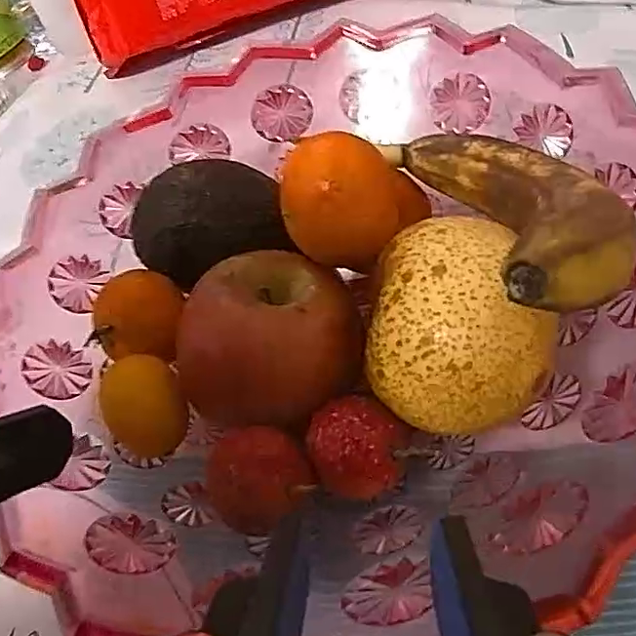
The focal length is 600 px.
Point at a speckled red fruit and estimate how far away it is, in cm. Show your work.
Position in the image: (357, 440)
Endpoints: (346, 497), (365, 396)
Span in the image = sqrt((365 - 346)^2 + (497 - 396)^2) = 103 px
Real span: about 3.2 cm
Depth = focal length * real span / span in the image = 600 * 3.2 / 103 = 18.6 cm
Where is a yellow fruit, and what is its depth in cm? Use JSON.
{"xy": [455, 356], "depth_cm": 16.2}
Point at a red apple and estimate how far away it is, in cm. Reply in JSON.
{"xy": [270, 338], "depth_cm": 18.2}
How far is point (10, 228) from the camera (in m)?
0.343
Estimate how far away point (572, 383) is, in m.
0.188
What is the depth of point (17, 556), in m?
0.145
